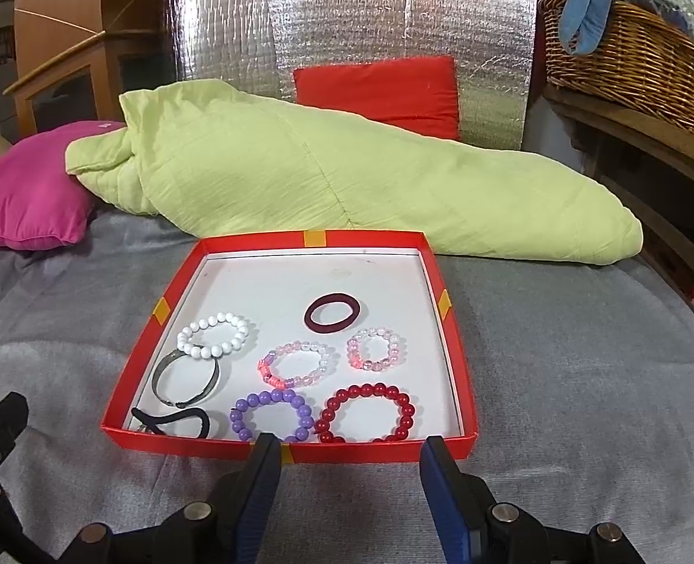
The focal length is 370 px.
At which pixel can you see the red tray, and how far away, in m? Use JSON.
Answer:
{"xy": [451, 339], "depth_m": 0.286}

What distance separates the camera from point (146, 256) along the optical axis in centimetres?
47.6

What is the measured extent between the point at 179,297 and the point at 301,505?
0.846ft

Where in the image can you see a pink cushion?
(16,196)

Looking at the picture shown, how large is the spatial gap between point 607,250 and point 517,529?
1.549 ft

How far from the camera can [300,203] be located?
44.7cm

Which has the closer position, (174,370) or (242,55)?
(174,370)

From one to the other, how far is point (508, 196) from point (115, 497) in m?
0.50

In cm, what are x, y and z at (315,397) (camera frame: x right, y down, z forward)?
(-2.3, 8.5, 25.9)

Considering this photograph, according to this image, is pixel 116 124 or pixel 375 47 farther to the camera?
pixel 375 47

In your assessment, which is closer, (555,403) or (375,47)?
(555,403)

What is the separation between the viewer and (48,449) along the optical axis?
207 millimetres

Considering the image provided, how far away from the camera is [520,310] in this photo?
1.153 ft

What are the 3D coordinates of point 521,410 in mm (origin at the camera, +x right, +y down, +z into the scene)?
(137, 96, 248)

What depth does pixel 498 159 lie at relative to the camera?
1.587ft

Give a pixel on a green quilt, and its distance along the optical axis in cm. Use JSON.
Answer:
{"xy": [341, 191], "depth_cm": 43.8}

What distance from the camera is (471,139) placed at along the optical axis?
90.7cm

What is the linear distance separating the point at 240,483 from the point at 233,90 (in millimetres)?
670

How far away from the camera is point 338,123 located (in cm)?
46.2

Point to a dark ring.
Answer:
(333,312)

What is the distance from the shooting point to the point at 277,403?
255 millimetres
